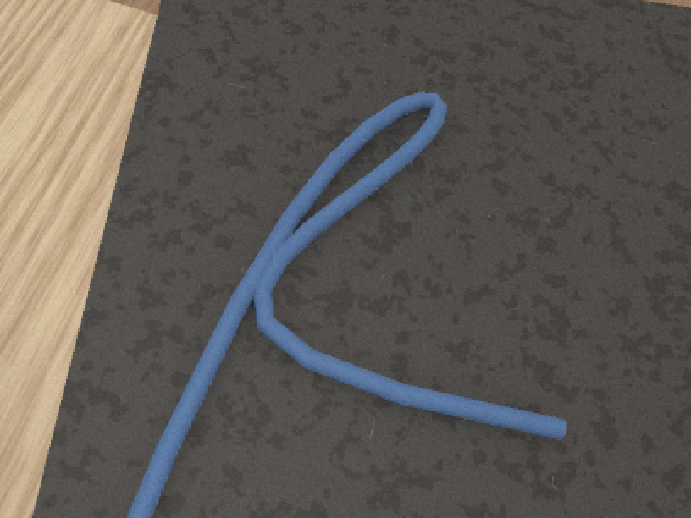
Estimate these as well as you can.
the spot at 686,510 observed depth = 22 cm
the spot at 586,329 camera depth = 25 cm
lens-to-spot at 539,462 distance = 22 cm
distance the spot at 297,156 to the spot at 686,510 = 17 cm
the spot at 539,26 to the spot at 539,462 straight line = 20 cm
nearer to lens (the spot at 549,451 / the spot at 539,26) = the spot at 549,451
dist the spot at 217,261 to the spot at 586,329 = 13 cm
